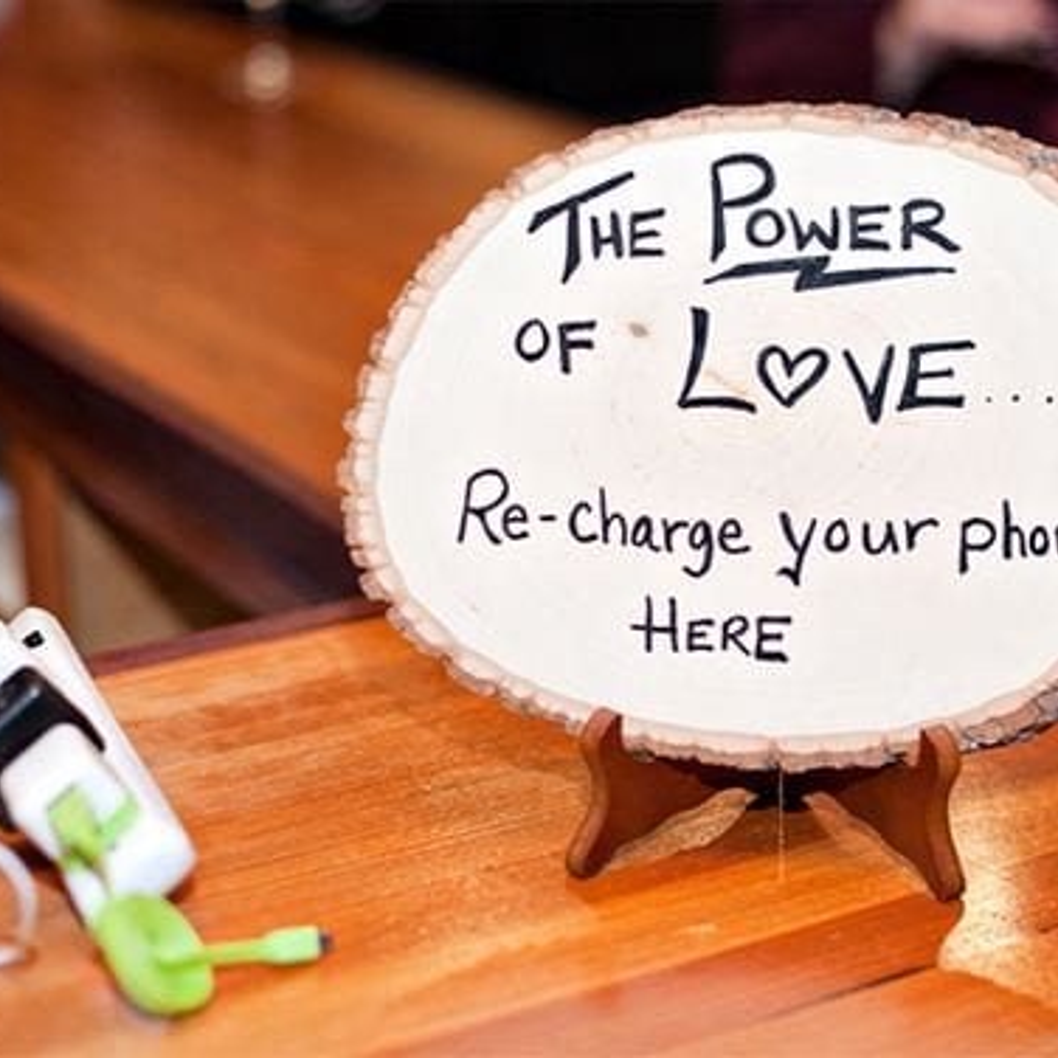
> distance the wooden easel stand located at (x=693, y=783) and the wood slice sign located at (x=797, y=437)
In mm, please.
114 mm.
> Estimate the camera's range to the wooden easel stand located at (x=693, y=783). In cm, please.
103.8 cm.
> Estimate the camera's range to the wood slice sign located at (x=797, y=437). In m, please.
1.003 m.
